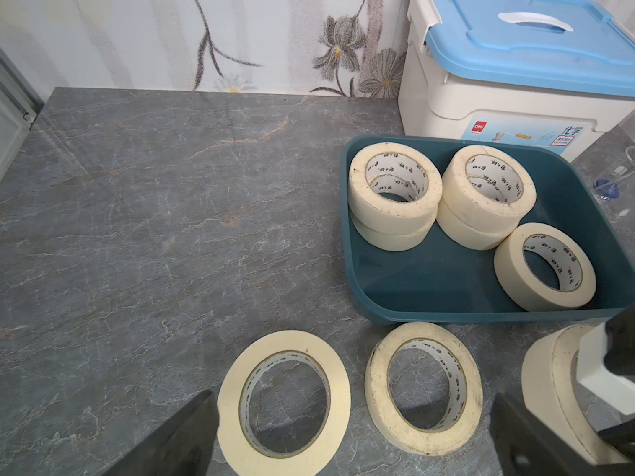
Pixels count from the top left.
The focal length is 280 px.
- If the robot picked up the light-blue lid, which way would it have to carry it in the image to reach the single roll, down or up?
- down
- Relative to the light-blue lid, is the gripper on the right or the left in this photo?
- left
- Should the single roll go down or up in the frame in order to reach the white bin located at <485, 99>?
- up
- Would the gripper's fingertips pass the white bin located at <485, 99> on a forward move of 800 millimeters?
- yes
- To withdraw sideways from the single roll, should the gripper move to the left or to the right?
- left
- Which sideways direction, as seen in the image, moves the gripper toward the white bin located at <485, 99>?
- right
